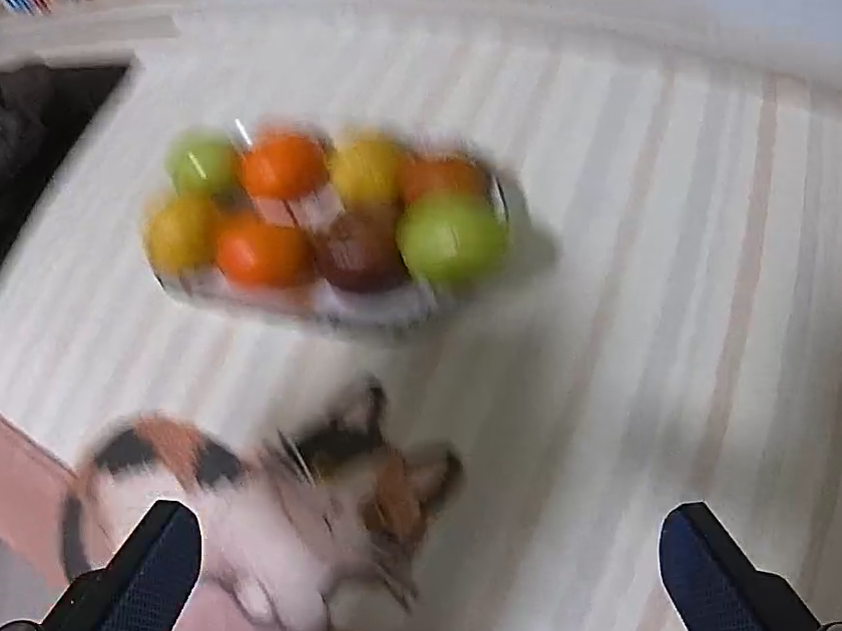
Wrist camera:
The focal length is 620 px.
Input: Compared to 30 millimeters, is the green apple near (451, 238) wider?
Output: Yep.
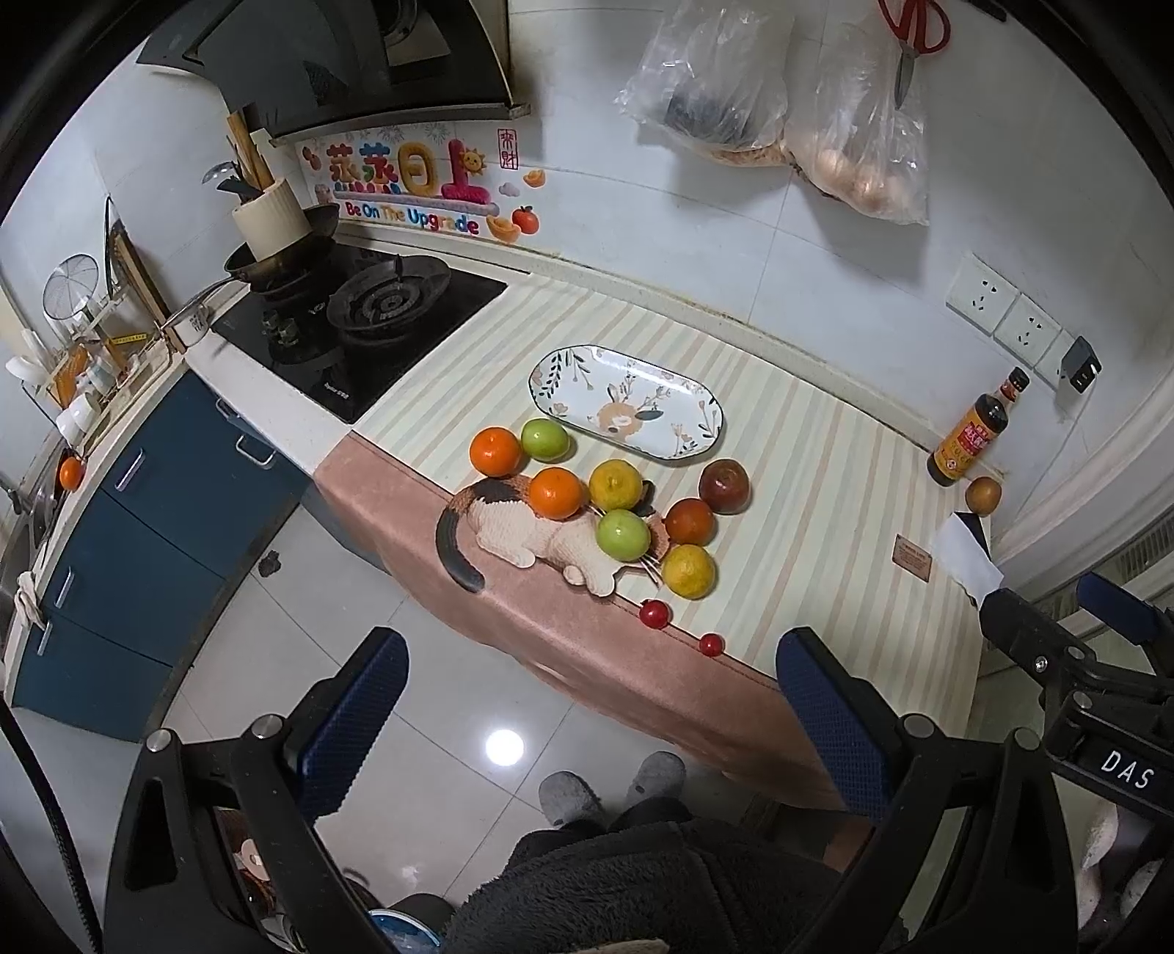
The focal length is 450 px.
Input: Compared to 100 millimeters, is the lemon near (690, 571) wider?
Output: Nope.
